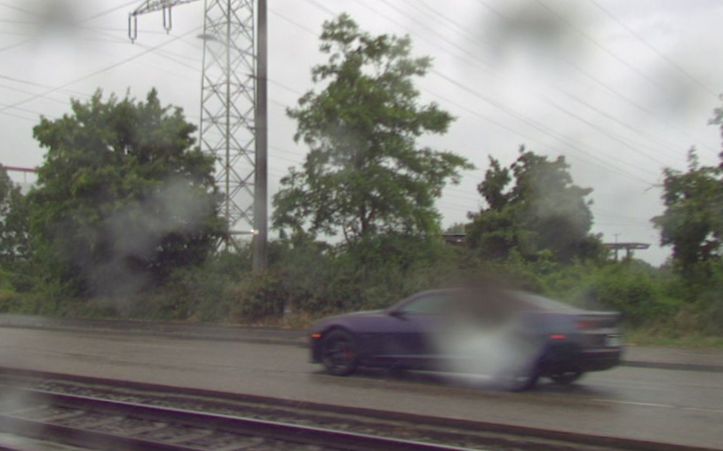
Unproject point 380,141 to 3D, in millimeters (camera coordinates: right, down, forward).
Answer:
(481, -2466, 27293)

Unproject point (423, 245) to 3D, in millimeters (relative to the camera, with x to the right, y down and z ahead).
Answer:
(1806, 621, 28142)

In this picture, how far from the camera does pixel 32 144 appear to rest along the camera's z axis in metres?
30.1

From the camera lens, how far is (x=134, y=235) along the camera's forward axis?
2764 centimetres

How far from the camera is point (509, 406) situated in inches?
430

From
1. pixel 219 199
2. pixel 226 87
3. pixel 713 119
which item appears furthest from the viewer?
pixel 226 87

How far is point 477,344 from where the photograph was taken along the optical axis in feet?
41.0

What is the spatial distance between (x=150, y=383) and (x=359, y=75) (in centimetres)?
1686

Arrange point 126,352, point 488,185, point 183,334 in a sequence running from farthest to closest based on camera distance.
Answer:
point 488,185 → point 183,334 → point 126,352

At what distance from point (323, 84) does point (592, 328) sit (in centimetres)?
1810

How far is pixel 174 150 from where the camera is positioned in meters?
29.9

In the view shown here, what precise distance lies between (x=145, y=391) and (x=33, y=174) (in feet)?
74.0

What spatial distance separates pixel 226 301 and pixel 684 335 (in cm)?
1783

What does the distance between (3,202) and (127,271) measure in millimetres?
27531

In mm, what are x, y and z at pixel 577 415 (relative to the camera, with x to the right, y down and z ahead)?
(2379, 2076, 10430)

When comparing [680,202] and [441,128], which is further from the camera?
[441,128]

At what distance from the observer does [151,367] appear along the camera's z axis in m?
15.2

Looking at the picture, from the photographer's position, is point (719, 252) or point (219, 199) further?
point (219, 199)

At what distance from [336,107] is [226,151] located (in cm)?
2310

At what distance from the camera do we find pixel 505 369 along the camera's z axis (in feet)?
40.3

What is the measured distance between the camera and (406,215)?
2641cm

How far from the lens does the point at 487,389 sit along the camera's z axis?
12786mm

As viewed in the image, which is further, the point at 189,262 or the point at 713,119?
the point at 189,262
